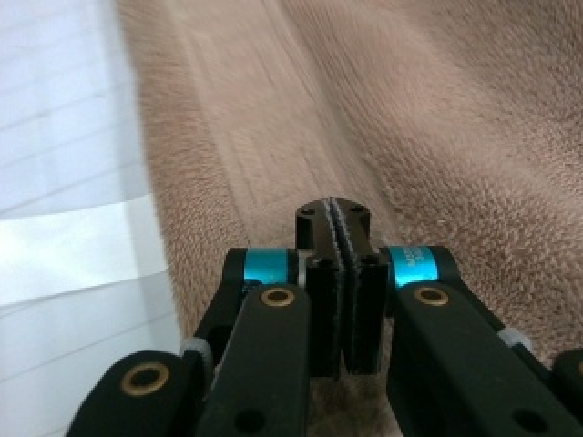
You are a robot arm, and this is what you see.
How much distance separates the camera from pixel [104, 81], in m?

I'd estimate 0.162 meters.

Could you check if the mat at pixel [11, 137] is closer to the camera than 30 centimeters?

Yes.

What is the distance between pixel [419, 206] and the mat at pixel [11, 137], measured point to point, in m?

I'd say 0.155 meters.

